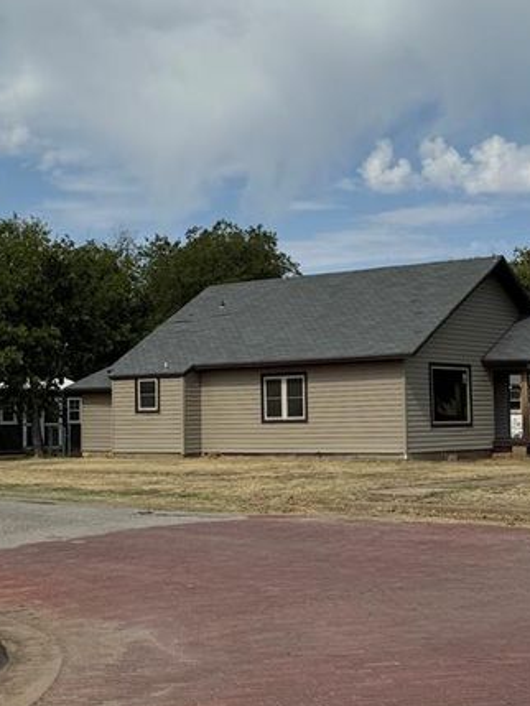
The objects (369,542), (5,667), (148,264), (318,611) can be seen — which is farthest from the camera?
(148,264)

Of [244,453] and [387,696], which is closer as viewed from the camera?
[387,696]

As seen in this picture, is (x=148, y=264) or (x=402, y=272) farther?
(x=148, y=264)

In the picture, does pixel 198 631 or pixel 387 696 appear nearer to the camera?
pixel 387 696

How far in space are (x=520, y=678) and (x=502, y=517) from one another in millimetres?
9679

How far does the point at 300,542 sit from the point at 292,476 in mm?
11693

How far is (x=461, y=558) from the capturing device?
1287cm

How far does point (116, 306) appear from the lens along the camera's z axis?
4650 cm

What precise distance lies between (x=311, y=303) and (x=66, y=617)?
26.7 m

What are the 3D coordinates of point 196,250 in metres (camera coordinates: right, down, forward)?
(-3.34, -5.00, 56.72)

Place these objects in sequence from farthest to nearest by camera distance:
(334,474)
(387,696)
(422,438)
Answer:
(422,438) > (334,474) > (387,696)

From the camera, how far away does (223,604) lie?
10.3 metres

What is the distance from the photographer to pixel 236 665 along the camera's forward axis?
795 cm

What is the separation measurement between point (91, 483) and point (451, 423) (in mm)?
11648

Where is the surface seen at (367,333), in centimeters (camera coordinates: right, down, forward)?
(293, -56, 3261)

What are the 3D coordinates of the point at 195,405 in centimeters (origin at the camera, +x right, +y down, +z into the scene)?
(-216, 164, 3570)

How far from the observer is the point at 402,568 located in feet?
40.1

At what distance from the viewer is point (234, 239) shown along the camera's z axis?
57.8 m

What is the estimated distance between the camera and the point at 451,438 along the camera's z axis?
32649 millimetres

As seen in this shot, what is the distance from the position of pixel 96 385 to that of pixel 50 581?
89.0 feet

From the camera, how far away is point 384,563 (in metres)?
12.6

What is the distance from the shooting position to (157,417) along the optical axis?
1427 inches

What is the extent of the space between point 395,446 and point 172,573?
19.5 metres
